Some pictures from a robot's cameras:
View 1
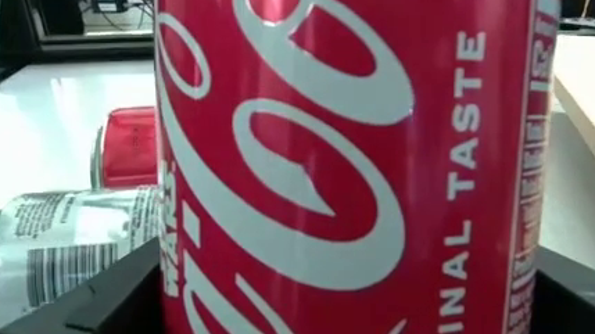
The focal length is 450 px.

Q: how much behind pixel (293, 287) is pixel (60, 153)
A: 265 mm
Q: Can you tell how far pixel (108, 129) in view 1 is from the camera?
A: 202 mm
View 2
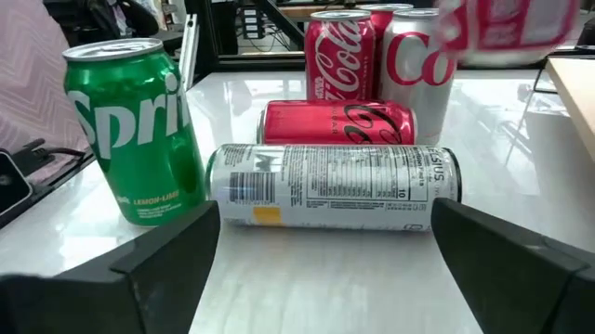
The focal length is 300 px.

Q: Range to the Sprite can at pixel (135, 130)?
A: 177 mm
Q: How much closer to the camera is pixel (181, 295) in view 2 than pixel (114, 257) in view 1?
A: 66 mm
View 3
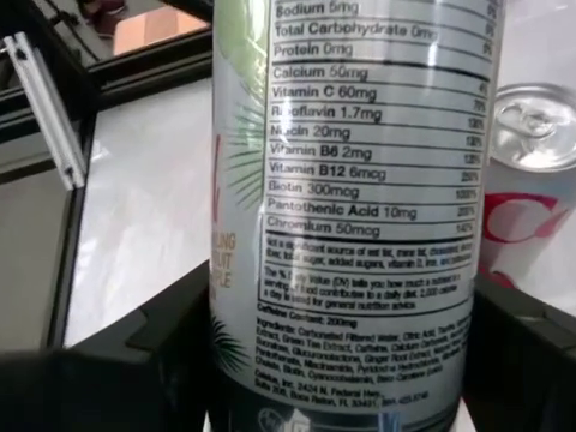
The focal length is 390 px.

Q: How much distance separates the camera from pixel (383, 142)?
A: 62 mm
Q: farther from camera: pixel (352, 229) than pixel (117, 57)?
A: No
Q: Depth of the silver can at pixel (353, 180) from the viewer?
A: 63 mm
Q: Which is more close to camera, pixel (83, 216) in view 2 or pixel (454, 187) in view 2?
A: Pixel (454, 187) in view 2
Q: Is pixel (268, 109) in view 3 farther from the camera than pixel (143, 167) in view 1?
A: No
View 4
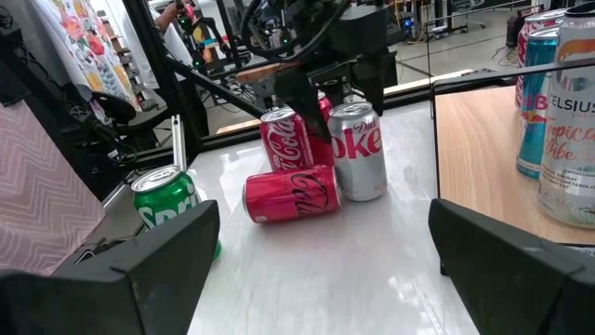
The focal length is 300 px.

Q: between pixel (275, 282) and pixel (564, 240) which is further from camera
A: Pixel (275, 282)
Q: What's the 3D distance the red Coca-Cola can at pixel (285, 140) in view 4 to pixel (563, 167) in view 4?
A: 291 mm
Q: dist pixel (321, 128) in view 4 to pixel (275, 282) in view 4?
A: 176 mm
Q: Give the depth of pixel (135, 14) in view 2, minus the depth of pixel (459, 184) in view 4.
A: 1888 mm
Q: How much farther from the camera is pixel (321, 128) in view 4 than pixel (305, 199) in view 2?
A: 162 mm
